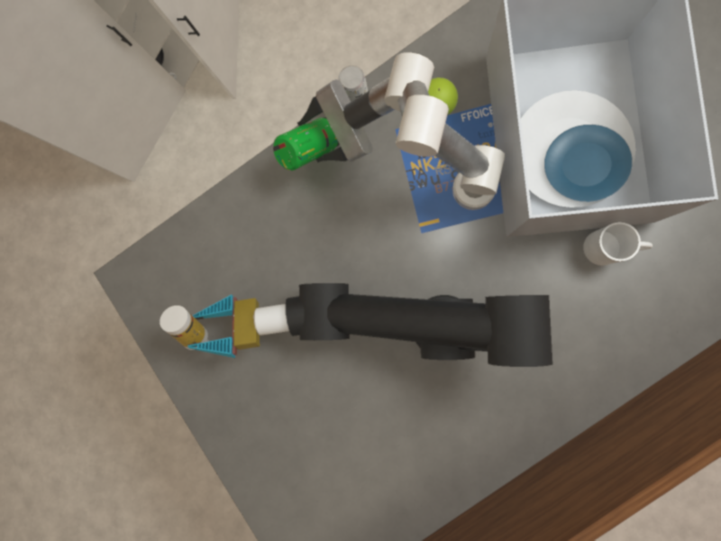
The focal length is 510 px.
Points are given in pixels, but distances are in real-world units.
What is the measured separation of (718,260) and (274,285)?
3.018 feet

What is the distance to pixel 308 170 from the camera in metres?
1.130

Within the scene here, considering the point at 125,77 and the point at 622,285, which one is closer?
the point at 622,285

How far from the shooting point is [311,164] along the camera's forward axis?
1131 millimetres

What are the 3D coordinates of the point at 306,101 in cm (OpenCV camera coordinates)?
(-21.8, -68.8, 206.5)

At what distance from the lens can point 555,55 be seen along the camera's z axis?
3.577ft

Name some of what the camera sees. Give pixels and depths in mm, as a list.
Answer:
- jar [305,143]: 982 mm
- plate [588,162]: 1047 mm
- bottle [183,326]: 965 mm
- mug [614,244]: 1045 mm

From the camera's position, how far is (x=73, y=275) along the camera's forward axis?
6.923 feet

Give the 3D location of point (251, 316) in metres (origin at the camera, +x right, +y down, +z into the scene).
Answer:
(-0.218, 0.093, 1.020)

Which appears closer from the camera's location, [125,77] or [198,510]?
[125,77]

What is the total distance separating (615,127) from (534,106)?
169 millimetres

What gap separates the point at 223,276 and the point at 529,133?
0.730 metres

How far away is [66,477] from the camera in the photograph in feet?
6.700

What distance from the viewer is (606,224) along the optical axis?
1.016 meters

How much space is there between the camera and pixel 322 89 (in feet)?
3.075

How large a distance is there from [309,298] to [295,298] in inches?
1.64

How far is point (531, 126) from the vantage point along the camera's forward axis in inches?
42.17

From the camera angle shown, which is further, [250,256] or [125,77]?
[125,77]
